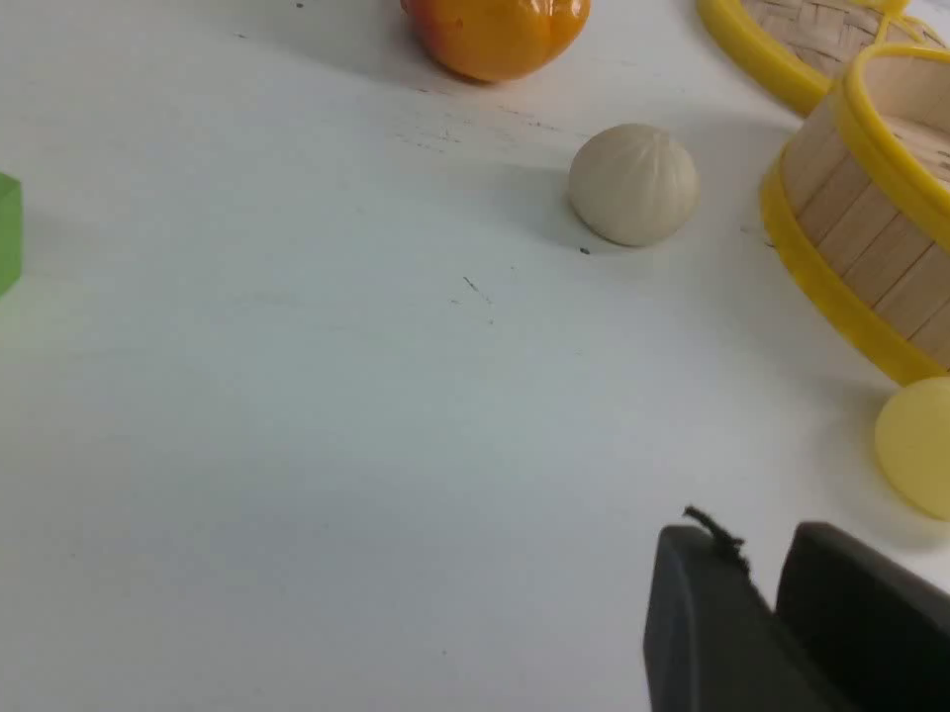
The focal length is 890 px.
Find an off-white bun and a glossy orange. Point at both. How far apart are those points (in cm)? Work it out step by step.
Off-white bun: pixel (634, 185), depth ≈ 33.9 cm
Glossy orange: pixel (496, 35), depth ≈ 37.6 cm
Offset in the image plane ≈ 8.6 cm
Depth offset = 37.6 - 33.9 = 3.7 cm
Distance = sqrt(offset in the image plane^2 + depth offset^2) = sqrt(8.6^2 + 3.7^2) = 9.4 cm
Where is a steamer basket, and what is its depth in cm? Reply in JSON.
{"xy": [874, 267], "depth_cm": 35.6}
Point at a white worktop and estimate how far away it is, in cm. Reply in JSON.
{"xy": [261, 444], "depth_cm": 23.9}
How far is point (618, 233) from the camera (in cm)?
35.3
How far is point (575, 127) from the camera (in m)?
0.416
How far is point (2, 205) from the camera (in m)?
0.225
